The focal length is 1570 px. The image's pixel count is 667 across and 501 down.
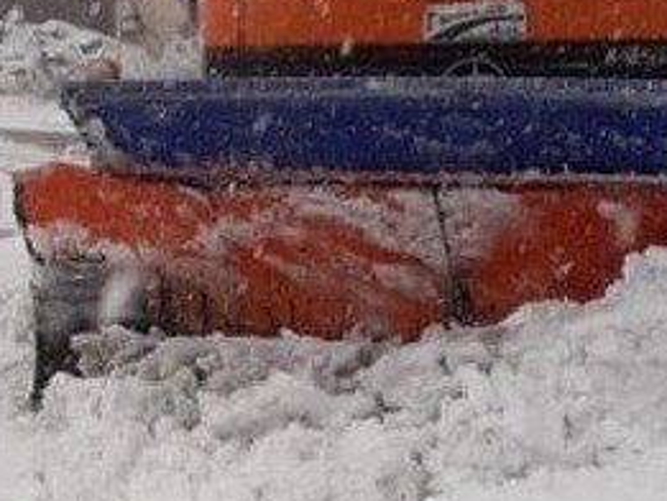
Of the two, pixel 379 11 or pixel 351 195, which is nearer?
pixel 351 195

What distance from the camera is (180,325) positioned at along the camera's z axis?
16.5 ft

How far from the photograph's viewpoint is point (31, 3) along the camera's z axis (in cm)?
3086

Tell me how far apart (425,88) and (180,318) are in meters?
1.08

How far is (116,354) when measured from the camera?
495 cm

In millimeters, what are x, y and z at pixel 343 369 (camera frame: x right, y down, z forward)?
(28, 359, 4809)

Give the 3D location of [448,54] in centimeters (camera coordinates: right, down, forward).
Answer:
(44, -75, 603)

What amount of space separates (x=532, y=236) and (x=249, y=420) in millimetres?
1025

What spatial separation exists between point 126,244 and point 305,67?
1.51m

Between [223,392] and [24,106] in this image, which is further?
[24,106]

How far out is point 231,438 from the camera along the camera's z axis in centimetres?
452

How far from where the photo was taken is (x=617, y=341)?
4468 millimetres

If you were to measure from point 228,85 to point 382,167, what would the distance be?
0.54m

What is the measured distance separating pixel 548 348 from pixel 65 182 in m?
1.58

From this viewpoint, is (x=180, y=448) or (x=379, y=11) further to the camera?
(x=379, y=11)

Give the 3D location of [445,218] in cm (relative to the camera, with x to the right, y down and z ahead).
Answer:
(34, -10, 481)

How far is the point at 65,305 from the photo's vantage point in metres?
4.97

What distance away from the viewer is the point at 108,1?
3161 centimetres

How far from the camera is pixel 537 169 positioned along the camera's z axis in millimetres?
4728

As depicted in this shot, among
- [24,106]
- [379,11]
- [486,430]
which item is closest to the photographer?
[486,430]

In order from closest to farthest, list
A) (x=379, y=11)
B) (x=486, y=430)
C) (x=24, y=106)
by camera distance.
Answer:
(x=486, y=430) < (x=379, y=11) < (x=24, y=106)

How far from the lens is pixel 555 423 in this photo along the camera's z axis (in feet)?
14.2

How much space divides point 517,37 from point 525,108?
1.44 meters
